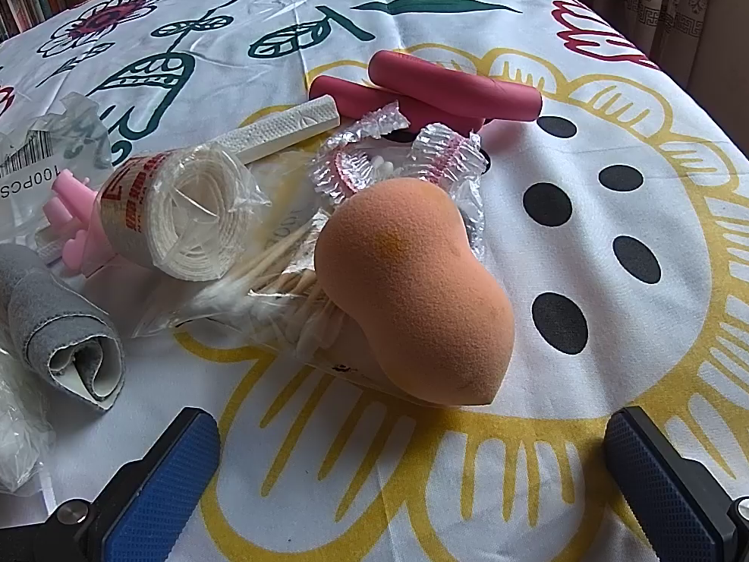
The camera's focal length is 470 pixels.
Prompt: Would you mind estimating how wide the orange teardrop makeup sponge located at (396, 264) is?
Response: ~30 mm.

